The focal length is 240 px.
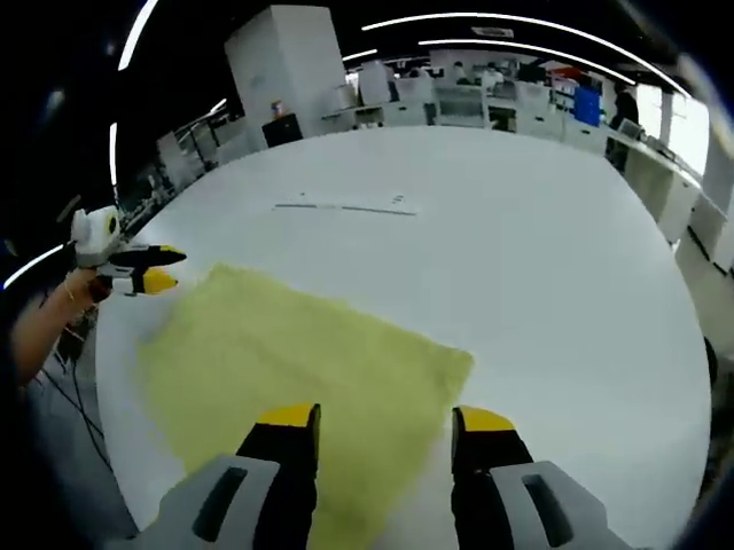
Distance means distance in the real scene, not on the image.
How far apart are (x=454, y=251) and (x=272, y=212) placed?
1.125 ft

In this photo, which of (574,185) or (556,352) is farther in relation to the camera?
(574,185)

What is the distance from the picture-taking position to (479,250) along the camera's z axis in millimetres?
239

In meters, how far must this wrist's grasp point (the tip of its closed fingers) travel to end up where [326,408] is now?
0.060

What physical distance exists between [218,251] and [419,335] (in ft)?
1.259

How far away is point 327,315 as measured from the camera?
211 mm

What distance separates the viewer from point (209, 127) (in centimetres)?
337.7

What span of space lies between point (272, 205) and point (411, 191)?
27.7 centimetres

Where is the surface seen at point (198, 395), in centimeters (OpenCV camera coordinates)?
(-18.0, 10.0, 17.6)

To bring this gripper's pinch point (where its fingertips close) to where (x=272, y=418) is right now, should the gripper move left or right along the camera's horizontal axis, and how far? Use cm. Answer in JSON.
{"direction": "left", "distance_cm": 5.6}

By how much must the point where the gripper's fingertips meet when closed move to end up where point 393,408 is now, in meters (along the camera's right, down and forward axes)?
(-0.003, 0.019, 0.020)

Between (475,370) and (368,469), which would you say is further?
(475,370)

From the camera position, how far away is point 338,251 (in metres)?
0.280

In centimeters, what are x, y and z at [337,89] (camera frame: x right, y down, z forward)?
(-43.3, -206.8, 176.1)

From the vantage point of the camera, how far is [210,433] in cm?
15.1

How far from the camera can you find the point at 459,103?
143.0cm

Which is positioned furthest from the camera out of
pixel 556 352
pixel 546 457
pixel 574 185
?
pixel 574 185

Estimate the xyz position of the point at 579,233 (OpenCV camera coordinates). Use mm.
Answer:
(257, -81, 229)

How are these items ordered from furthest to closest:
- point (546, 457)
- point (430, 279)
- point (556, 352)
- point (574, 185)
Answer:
point (574, 185) → point (430, 279) → point (556, 352) → point (546, 457)

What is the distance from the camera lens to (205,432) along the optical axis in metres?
0.152

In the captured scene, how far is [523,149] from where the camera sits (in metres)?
0.446

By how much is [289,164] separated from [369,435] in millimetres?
761

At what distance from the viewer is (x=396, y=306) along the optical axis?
21.2 cm

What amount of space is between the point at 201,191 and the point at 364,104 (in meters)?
1.821

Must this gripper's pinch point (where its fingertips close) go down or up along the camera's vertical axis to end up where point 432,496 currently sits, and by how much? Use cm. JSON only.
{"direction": "down", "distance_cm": 6.9}

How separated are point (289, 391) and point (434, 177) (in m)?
0.381

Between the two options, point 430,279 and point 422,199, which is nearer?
point 430,279
